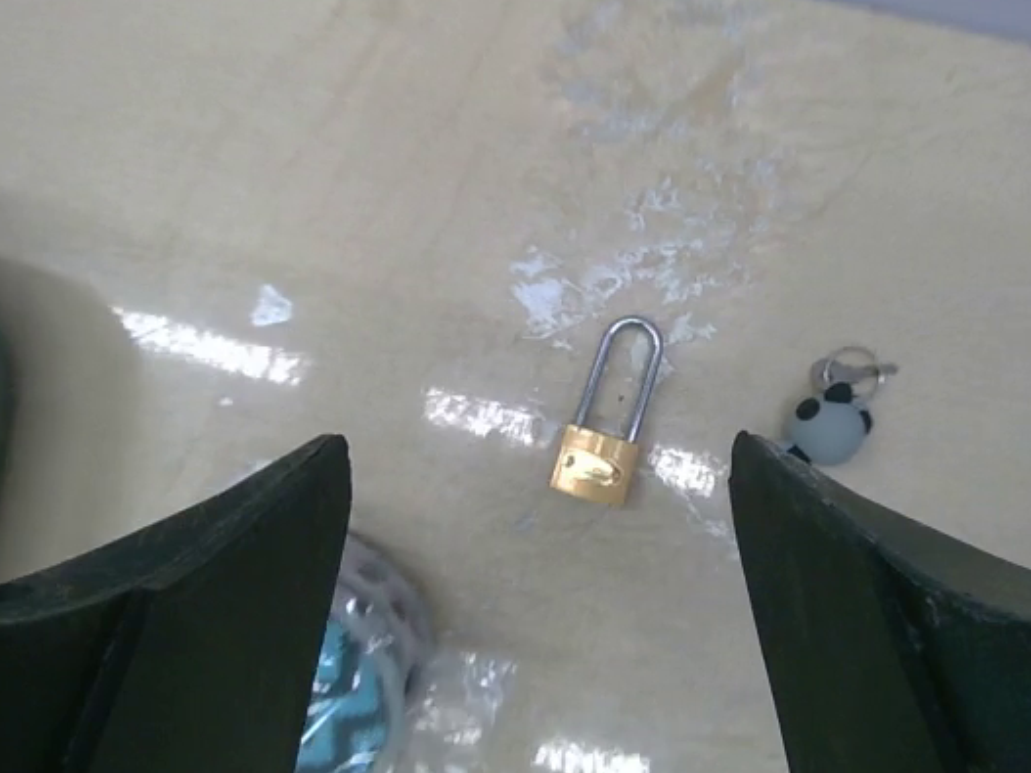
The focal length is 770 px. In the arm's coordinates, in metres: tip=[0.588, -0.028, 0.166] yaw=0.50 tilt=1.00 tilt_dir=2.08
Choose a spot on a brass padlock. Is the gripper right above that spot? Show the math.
Brass padlock: at (597, 462)
Spot straight below the gripper: (551, 451)
Offset right in the image ≈ 0.017 m
Offset up in the image ≈ -0.004 m
Image right, in the arm's axes = (cos(yaw), sin(yaw)) = (cos(0.50), sin(0.50)) = (0.878, 0.479)
Image up, in the arm's axes = (-sin(yaw), cos(yaw)) = (-0.479, 0.878)
Move = offset right × image right + offset up × image up = 0.017 × (0.878, 0.479) + (-0.004) × (-0.479, 0.878) = (0.017, 0.005) m
Target = tip + move = (0.588, -0.028) + (0.017, 0.005) = (0.605, -0.023) m
Length of the move = √(0.017² + 0.005²) = 0.018 m
Lined up (within 0.02 m)? 0.018 < 0.02, so yes
